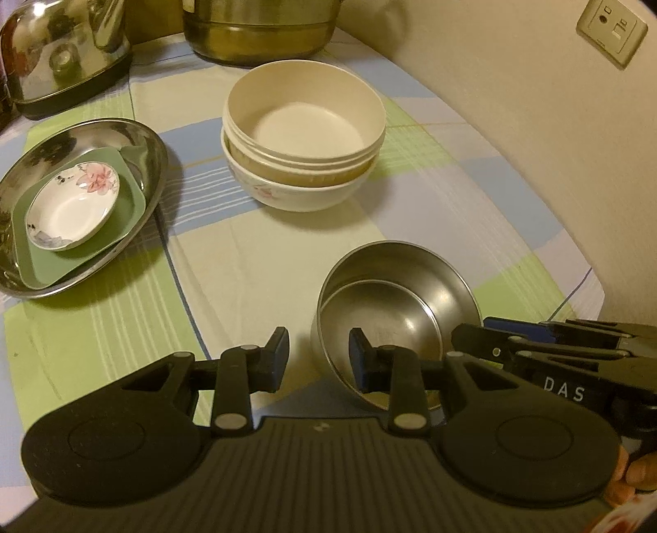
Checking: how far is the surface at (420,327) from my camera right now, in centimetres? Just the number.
20.8
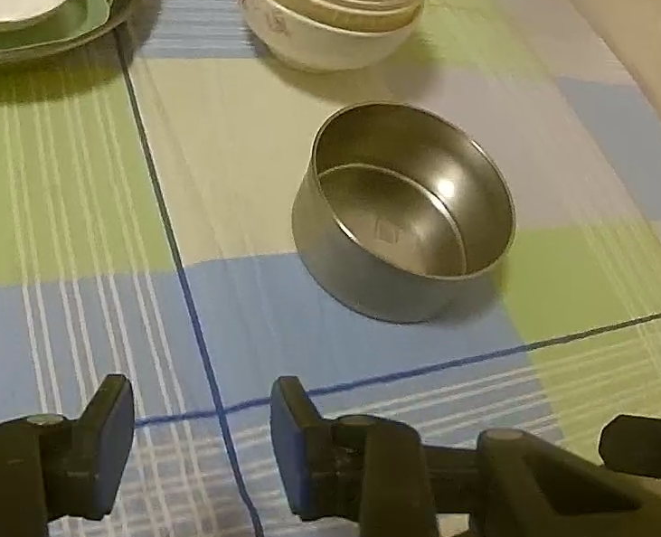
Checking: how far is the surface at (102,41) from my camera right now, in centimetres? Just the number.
39.1
